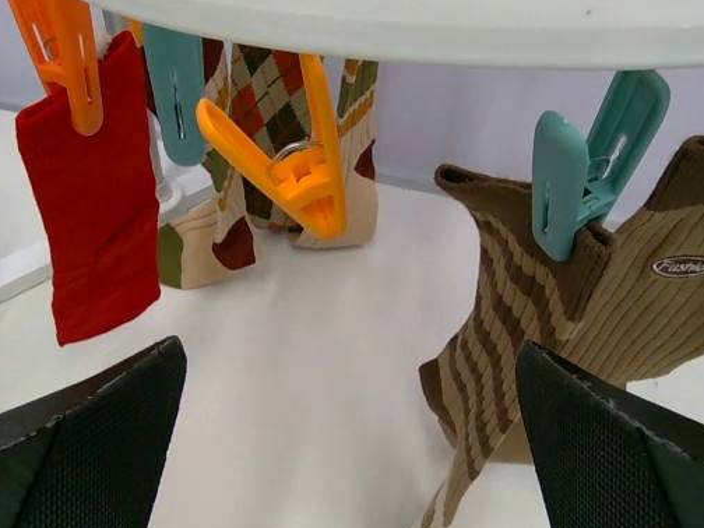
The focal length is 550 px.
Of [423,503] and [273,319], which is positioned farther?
[273,319]

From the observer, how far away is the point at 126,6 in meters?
0.126

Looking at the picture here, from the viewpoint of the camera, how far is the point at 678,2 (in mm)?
94

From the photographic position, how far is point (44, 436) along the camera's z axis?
0.084m

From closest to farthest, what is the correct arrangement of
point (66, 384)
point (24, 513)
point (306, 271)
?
1. point (24, 513)
2. point (66, 384)
3. point (306, 271)

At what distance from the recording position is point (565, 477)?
0.370 feet

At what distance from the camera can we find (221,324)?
484 mm

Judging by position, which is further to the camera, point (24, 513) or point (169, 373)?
point (169, 373)

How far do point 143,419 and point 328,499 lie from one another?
0.305 metres

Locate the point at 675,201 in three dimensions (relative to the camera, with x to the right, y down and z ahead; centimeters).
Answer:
(10.4, -2.0, 17.5)

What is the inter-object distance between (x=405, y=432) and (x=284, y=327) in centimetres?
14.1

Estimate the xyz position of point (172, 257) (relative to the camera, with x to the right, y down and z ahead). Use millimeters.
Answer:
(-166, -6, 508)

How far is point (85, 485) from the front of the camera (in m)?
0.096

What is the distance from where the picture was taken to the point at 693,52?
0.324ft

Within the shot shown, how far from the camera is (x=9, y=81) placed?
2.194 feet

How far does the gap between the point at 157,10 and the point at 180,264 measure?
15.85 inches

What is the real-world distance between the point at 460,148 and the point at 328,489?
0.394 metres

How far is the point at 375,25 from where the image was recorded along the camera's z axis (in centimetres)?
10.2

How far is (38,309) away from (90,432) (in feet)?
1.449

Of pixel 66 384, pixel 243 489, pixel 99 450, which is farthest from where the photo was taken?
pixel 66 384

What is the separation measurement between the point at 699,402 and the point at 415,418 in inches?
10.24

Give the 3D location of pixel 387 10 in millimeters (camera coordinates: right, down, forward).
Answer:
(6, -45, 99)
